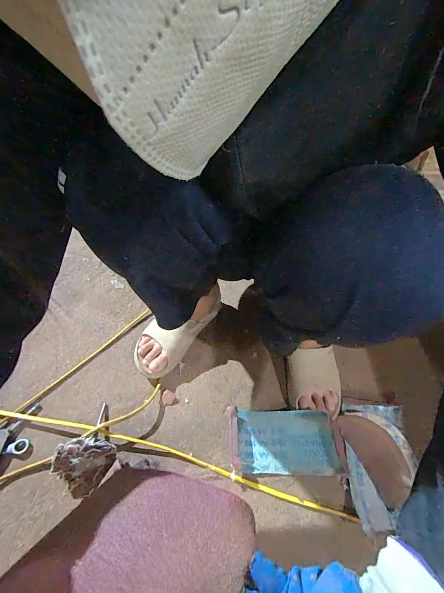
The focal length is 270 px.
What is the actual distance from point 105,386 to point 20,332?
0.28m

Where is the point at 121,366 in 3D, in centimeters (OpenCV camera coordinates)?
(-19.8, 13.8, 54.2)

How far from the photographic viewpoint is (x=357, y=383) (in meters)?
0.53

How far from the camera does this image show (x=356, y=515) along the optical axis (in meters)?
0.40

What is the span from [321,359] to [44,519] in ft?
1.63

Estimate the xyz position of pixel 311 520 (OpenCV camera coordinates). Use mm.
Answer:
(129, 325, 398)

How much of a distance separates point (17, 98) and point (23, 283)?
0.15 m

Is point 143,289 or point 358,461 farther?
point 358,461

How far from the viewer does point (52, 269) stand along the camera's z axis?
0.29 m

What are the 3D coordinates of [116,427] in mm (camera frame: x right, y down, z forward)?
(-179, 221, 464)

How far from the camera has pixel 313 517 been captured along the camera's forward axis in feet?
1.31

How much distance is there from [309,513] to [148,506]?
11.41 inches

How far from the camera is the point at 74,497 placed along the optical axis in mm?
408

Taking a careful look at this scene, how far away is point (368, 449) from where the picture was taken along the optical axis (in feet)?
1.49

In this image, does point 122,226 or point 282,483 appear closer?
point 122,226

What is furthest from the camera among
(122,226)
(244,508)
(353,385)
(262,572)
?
(353,385)

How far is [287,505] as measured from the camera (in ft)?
1.34

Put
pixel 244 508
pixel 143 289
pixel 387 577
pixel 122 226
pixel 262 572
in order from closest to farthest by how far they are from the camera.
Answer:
pixel 387 577, pixel 262 572, pixel 244 508, pixel 122 226, pixel 143 289

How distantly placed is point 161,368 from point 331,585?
385 millimetres

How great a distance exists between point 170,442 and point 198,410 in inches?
2.67

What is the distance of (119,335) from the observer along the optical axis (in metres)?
0.58

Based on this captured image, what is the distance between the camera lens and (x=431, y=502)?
0.18 metres

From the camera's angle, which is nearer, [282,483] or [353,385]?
[282,483]
